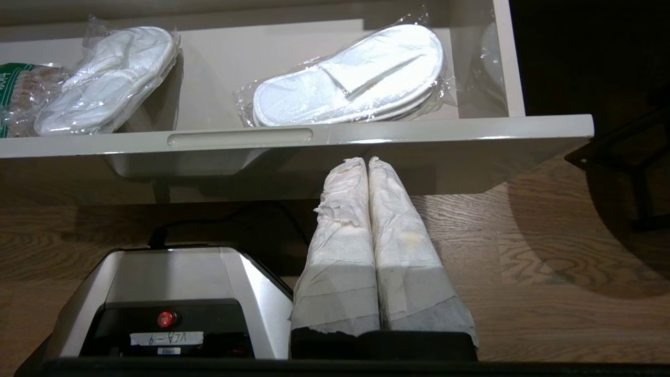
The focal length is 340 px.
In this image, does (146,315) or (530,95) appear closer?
(146,315)

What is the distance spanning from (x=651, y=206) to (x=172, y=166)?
99.2 cm

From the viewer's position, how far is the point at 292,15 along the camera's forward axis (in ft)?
1.738

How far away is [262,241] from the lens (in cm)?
84.6

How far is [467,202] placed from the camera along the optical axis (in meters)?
0.824

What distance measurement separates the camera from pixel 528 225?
0.798 metres

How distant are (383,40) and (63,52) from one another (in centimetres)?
50.9

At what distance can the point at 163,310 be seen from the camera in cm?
58.0

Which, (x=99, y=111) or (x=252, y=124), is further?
(x=252, y=124)

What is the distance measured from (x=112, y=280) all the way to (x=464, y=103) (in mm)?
651

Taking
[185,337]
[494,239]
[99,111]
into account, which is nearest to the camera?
[99,111]

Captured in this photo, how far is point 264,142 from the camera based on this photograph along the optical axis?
269mm

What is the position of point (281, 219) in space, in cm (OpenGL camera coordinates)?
(-14.0, -7.5, -85.4)

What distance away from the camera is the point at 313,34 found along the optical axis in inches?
20.54

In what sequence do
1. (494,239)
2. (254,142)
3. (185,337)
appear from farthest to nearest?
(494,239), (185,337), (254,142)

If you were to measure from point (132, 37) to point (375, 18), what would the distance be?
1.148 feet

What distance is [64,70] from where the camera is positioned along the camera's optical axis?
519 mm

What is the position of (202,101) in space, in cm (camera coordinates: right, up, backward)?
(-20.6, 13.6, -51.4)

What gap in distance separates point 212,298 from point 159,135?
0.386 meters

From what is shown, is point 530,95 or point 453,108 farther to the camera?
point 530,95

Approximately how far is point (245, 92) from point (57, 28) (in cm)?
36.0

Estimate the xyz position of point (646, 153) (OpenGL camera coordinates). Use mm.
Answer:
(757, 91, -818)

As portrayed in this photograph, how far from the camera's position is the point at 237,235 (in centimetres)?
85.2
